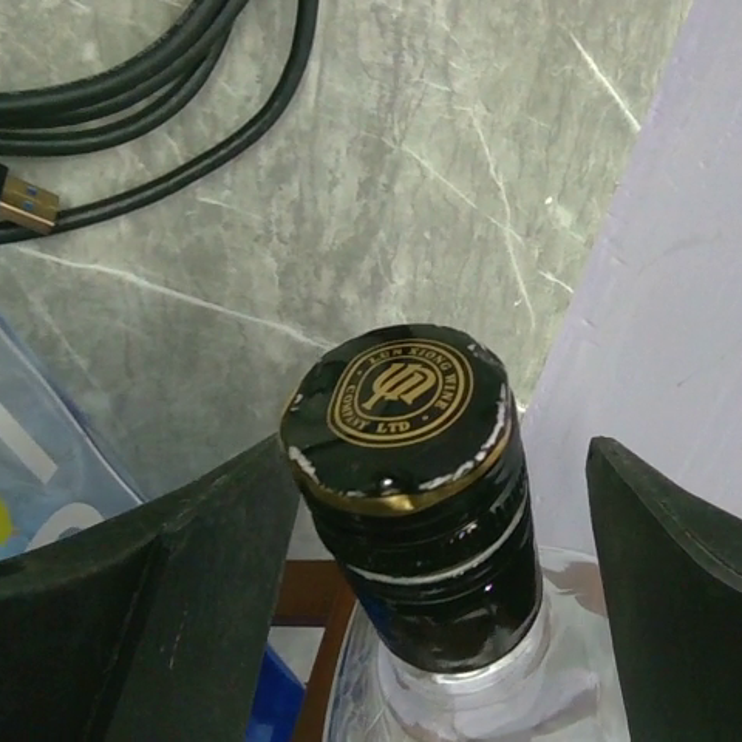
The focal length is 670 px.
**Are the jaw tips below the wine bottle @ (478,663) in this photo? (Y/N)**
N.

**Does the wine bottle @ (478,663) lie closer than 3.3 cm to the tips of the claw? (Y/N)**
N.

